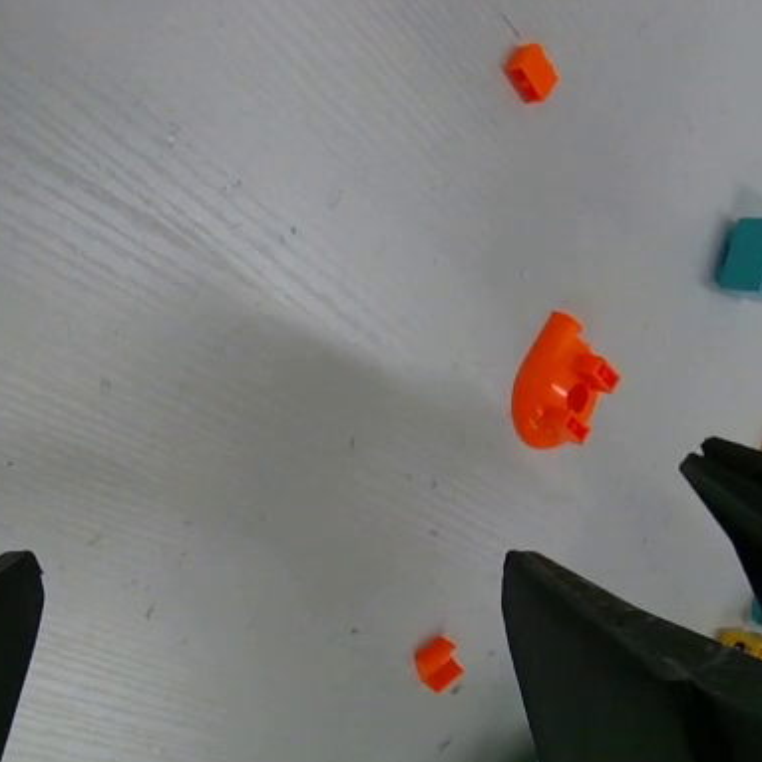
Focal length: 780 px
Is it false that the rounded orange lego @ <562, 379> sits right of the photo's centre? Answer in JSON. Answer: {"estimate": "no"}
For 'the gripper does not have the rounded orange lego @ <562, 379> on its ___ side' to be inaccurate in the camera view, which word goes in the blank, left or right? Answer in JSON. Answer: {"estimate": "right"}
